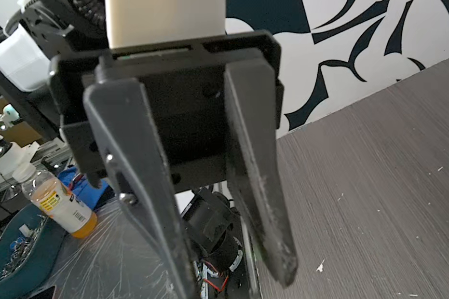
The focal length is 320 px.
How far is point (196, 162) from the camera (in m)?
0.16
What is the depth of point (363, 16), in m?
0.69
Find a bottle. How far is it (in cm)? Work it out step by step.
Position in the image: (47, 193)
Opposite edges: (18, 166), (90, 232)
Span in the image = √((90 − 18)² + (232 − 166)²) = 98 px
Physical span ≈ 20.1 cm
Depth = focal length × physical span / span in the image = 320 × 20.1 / 98 = 65.6 cm
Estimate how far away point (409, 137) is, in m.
0.59
